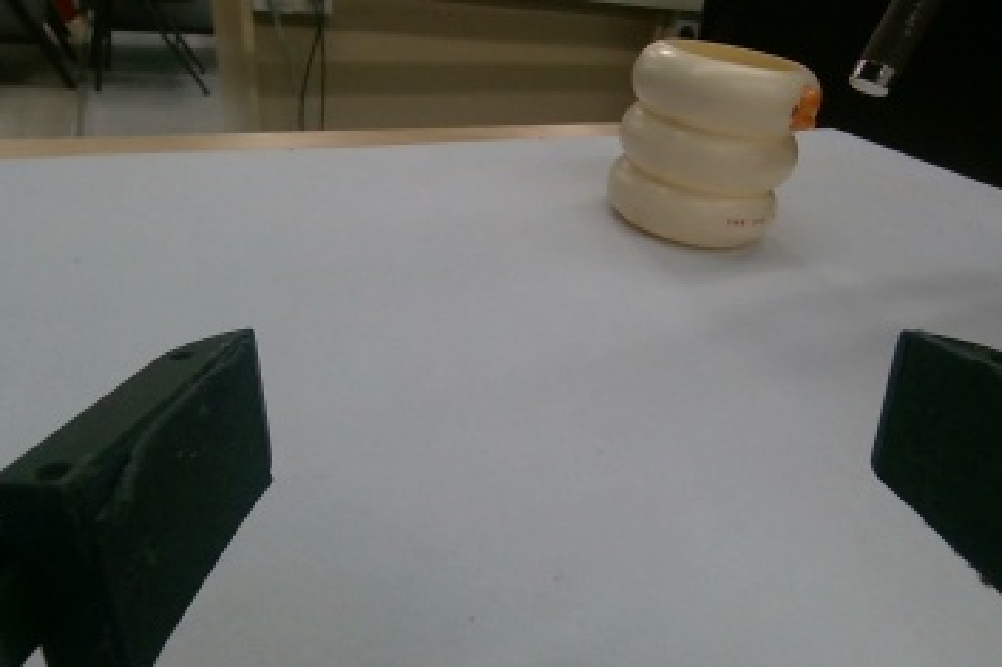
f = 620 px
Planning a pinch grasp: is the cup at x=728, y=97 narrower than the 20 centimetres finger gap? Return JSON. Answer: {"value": true}
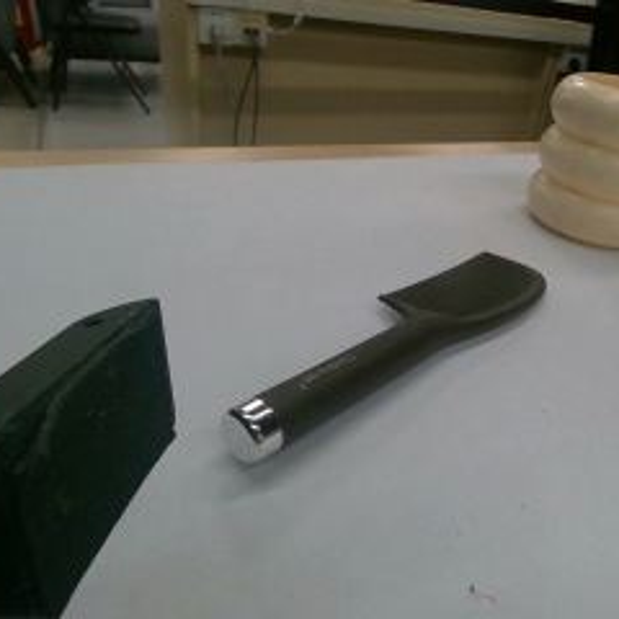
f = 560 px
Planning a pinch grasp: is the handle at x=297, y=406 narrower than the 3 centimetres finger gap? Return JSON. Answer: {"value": true}
